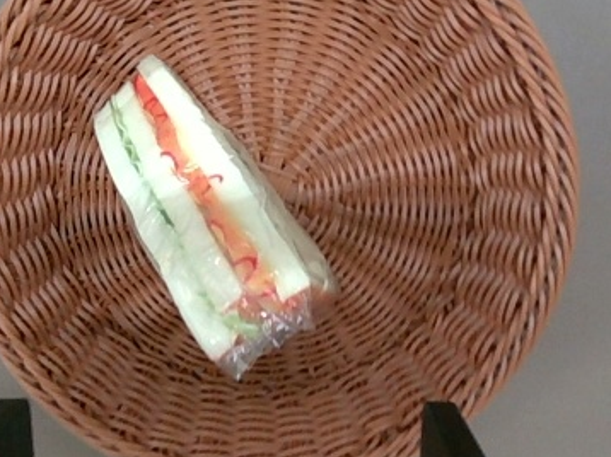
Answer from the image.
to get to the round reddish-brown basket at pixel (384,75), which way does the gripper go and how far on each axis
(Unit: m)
I'd say 0.066 m to the right, 0.085 m up and 0.190 m forward.

